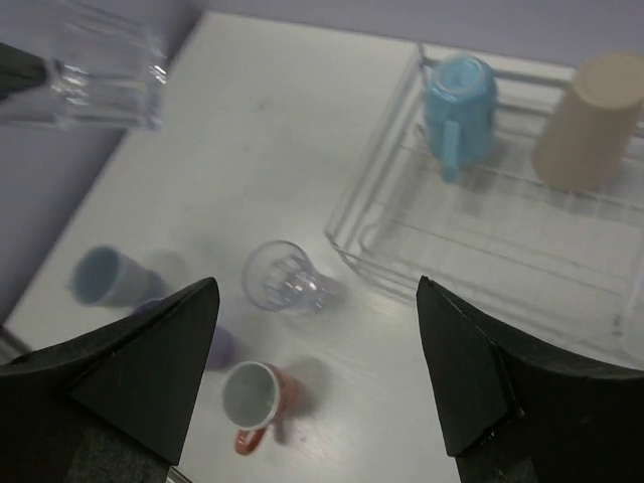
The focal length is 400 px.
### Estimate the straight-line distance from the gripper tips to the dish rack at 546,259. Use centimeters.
approximately 40.5 cm

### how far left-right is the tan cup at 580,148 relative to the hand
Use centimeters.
right 24.2 cm

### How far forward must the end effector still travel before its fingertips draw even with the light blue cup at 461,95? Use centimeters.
approximately 28.0 cm

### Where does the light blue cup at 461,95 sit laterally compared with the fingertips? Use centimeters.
right 13.3 cm

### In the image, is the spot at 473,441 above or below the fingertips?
below

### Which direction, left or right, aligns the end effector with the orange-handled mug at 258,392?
left

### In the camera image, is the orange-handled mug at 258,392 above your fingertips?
no

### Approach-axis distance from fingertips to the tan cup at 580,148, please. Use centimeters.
approximately 22.7 cm

